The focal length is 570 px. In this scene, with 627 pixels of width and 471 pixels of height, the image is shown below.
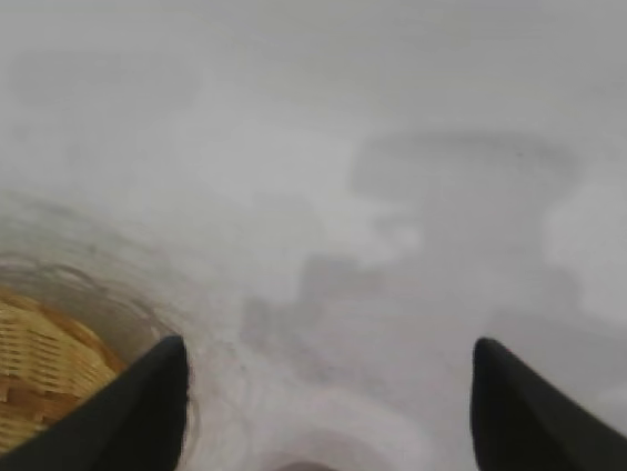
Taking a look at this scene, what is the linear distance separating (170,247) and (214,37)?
0.097 metres

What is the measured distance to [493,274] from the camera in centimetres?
22.4

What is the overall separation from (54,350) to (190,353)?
0.058 meters

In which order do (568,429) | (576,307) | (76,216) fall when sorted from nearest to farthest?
(568,429), (576,307), (76,216)

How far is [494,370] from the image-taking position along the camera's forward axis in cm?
10.4

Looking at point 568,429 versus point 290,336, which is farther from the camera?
point 290,336

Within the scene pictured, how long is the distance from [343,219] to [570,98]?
10.1 cm

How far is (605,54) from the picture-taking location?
21.5 centimetres

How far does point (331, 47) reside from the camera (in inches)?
9.59

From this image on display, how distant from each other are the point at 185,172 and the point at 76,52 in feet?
0.269

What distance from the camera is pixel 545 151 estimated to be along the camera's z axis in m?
0.220

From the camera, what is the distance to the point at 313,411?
24.2cm

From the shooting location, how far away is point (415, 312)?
232 mm

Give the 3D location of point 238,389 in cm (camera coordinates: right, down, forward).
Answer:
(-3.3, 6.7, 25.1)

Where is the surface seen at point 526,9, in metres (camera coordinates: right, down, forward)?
(0.084, -0.089, 0.223)

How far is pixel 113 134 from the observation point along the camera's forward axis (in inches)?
10.63

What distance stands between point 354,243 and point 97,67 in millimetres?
149

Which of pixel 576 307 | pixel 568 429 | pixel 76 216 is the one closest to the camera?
pixel 568 429

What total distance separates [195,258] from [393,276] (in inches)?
3.51

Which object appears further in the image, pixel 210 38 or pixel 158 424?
pixel 210 38

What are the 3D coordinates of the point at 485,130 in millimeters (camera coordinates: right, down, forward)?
(69, -42, 226)

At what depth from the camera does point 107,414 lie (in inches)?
3.51
